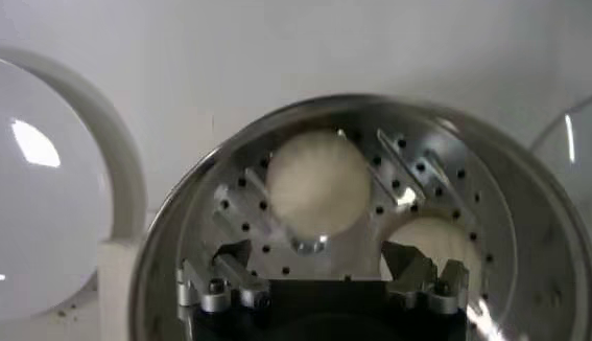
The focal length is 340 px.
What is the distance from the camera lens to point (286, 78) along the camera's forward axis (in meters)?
0.395

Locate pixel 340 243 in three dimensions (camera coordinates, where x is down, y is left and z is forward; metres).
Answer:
(0.060, -0.038, 0.284)

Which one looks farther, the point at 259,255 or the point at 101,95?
the point at 101,95

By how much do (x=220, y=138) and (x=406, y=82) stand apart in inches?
9.03

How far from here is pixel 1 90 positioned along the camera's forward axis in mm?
389

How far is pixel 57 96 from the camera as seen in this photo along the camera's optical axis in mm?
381

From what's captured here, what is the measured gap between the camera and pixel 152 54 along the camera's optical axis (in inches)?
15.30

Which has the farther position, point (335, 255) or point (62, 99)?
point (62, 99)

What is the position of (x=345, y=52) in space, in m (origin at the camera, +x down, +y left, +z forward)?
(-0.135, -0.057, 0.390)

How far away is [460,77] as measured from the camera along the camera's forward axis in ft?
1.299

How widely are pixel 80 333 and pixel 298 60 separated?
0.460 m

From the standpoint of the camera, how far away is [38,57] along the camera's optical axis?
0.389 m

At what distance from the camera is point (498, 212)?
263mm

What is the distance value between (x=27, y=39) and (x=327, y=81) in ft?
1.120

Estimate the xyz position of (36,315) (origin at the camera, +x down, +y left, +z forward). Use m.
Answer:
(0.192, 0.344, 0.457)

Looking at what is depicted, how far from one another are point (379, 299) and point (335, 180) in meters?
0.084

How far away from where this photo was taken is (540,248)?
24.1cm

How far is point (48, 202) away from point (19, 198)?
3.6cm

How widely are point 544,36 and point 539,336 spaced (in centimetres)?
32.8

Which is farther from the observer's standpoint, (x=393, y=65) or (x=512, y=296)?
(x=393, y=65)

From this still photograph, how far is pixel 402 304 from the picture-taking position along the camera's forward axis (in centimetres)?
15.0
